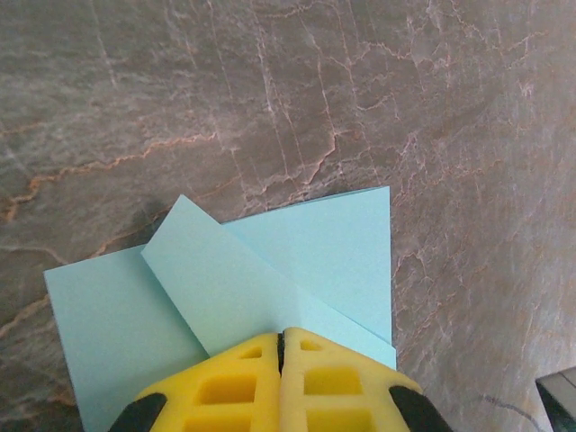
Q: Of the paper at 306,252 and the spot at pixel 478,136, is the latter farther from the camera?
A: yes
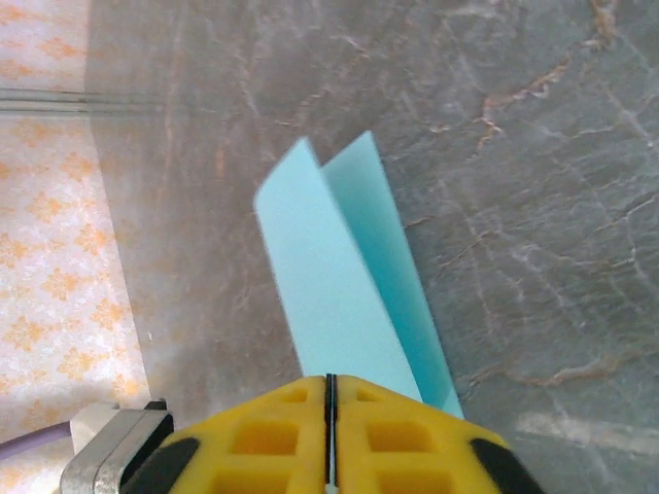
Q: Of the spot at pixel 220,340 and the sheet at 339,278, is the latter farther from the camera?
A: no
